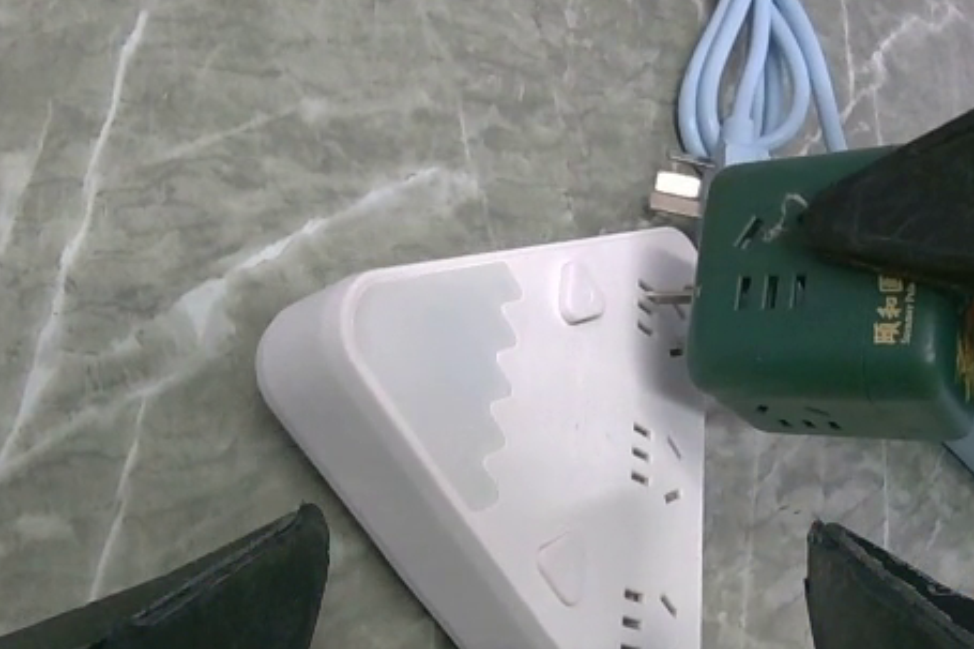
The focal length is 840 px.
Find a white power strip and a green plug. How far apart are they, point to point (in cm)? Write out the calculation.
White power strip: at (497, 408), depth ≈ 17.3 cm
Green plug: at (805, 343), depth ≈ 17.6 cm
Offset across the image ≈ 6.6 cm
Depth offset = 17.6 - 17.3 = 0.3 cm
Distance = sqrt(offset across the image^2 + depth offset^2) = sqrt(6.6^2 + 0.3^2) = 6.6 cm
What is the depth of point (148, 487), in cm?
17.0
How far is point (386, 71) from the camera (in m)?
0.234
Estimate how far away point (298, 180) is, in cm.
20.9
